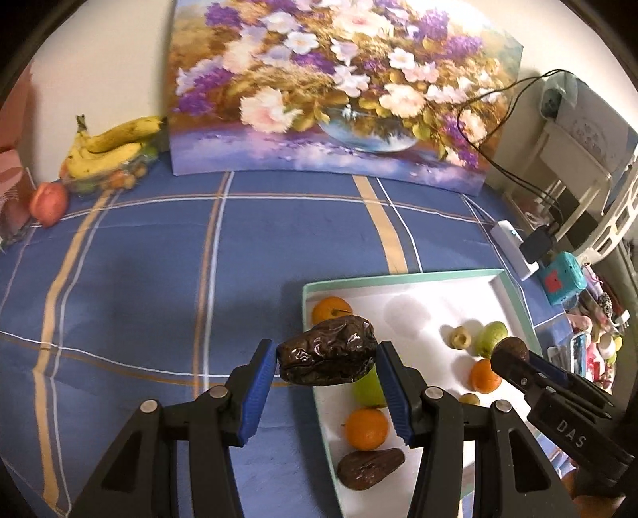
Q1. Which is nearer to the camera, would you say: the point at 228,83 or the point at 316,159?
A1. The point at 228,83.

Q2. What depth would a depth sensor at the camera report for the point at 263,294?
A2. 23.0 cm.

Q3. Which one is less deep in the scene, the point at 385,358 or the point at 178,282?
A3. The point at 385,358.

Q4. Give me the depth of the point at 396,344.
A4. 22.5 cm.

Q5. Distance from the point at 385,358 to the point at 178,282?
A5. 21.3 cm.

